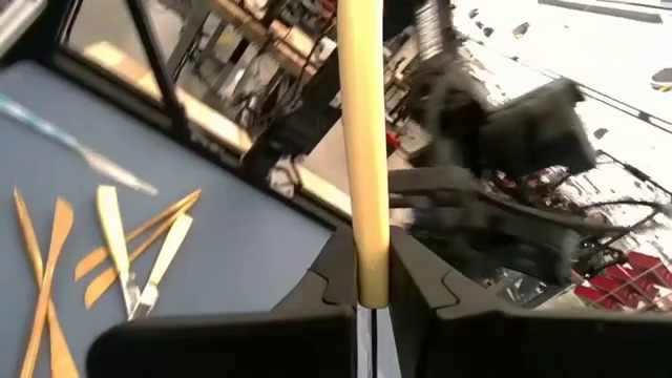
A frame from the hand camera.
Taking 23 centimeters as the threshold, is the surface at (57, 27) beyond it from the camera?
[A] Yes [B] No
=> [A]
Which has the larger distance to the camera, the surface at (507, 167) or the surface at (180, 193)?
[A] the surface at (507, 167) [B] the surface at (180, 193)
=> [B]
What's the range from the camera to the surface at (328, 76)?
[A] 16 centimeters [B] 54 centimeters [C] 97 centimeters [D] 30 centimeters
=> [B]
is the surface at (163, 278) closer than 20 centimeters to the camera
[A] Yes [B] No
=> [B]
